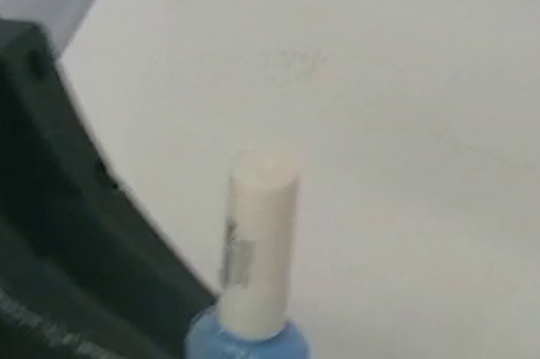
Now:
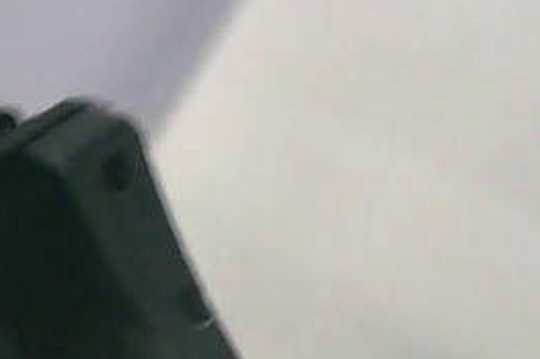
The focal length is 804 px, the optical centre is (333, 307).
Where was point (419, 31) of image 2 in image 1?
[271, 31]
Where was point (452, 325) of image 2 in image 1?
[311, 307]
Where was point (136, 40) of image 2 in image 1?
out of view
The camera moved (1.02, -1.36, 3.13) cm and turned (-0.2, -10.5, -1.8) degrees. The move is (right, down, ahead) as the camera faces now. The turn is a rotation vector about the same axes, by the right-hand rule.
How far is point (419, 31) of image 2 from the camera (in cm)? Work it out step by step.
In image 1: (271, 31)
Lens distortion: small
With the camera's turn undone = (271, 31) rotated by (0.2, 10.5, 1.8) degrees = (428, 27)
Shift in x = 428 - 419 = 9 px, too small to triangulate
Estimated depth ≈ 68.0 cm
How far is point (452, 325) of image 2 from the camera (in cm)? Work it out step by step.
In image 1: (311, 307)
Lens distortion: small
With the camera's turn undone = (311, 307) rotated by (0.2, 10.5, 1.8) degrees = (459, 306)
Shift in y = 306 - 325 = -19 px
Pixels from centre = 306 - 307 = -1 px
Depth = (focal length * move down - pixels from centre * move ahead) / shift = (804 * (-1.36) - (-1) * 3.13) / (-19) = (-1093.44 - (-3.13)) / (-19) = -1090.31 / (-19) = 57.4 cm
